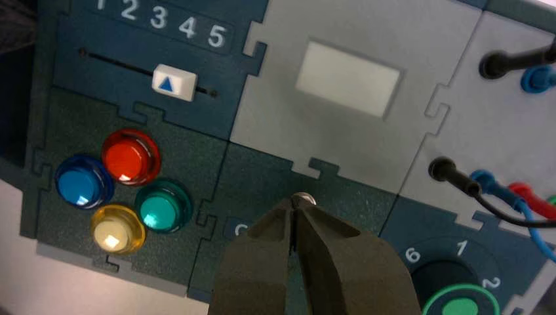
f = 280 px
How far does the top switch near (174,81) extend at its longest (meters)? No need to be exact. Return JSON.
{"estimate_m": 0.02}
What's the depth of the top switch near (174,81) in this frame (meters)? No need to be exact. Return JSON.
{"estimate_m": 0.13}
